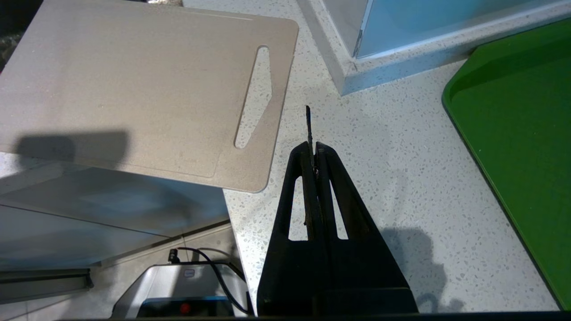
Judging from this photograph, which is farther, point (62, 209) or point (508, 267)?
point (62, 209)

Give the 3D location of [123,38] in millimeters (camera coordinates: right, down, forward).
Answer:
(-224, -172, 395)

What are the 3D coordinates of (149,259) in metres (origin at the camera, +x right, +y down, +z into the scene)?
(-0.603, 0.426, 1.267)

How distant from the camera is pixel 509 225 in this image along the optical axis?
31.0cm

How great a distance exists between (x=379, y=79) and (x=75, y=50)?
0.406 meters

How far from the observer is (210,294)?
96.8 centimetres

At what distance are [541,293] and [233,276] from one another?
91.5cm

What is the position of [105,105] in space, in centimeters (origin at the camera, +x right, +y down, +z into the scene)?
(-22.5, -7.1, 35.7)

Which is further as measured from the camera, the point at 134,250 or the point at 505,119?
the point at 134,250

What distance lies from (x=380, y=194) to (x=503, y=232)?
5.35 inches

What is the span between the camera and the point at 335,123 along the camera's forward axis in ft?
1.132

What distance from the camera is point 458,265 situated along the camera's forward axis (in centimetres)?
29.3

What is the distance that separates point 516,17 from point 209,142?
40.4cm

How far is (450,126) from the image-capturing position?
1.139ft

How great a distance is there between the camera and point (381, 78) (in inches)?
13.85

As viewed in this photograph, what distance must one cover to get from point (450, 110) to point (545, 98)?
0.445ft

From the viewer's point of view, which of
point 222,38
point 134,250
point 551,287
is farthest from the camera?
point 134,250

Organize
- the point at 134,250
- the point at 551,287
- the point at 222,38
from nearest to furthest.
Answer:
the point at 551,287 < the point at 222,38 < the point at 134,250

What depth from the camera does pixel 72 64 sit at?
0.381 m

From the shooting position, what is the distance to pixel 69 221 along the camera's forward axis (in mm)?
584

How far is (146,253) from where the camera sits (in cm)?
127.6
